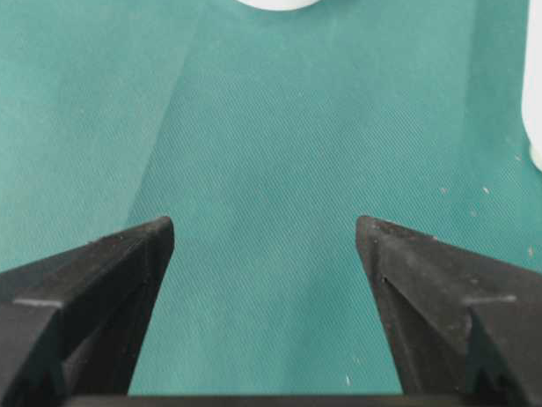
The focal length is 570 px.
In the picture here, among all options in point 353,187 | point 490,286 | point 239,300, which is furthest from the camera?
point 353,187

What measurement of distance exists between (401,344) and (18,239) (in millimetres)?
175

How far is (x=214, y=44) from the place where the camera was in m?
0.28

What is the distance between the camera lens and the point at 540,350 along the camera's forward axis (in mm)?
78

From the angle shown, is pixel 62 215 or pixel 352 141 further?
pixel 352 141

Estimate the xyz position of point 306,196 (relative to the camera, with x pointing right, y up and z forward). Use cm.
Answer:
(1.6, 0.3, 25.9)

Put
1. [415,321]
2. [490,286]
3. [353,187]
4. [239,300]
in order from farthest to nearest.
[353,187] > [239,300] > [415,321] > [490,286]

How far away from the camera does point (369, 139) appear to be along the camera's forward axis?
0.27 metres

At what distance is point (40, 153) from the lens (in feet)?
0.82

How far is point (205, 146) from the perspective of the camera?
0.26 metres

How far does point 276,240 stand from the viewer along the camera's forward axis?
25.0 cm

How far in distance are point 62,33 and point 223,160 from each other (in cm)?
10.2

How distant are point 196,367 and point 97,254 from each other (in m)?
0.12

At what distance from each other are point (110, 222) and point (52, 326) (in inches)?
6.45

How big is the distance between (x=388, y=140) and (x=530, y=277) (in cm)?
18.2

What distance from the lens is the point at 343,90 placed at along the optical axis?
282mm

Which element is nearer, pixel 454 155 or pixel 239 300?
pixel 239 300

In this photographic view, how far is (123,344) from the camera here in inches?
4.81

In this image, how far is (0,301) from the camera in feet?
0.29

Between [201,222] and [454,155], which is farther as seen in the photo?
[454,155]

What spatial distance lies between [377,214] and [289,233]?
0.04 meters

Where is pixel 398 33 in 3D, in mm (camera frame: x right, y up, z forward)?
(66, 88, 299)

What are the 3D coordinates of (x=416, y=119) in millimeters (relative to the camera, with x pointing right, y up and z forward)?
(71, 41, 281)
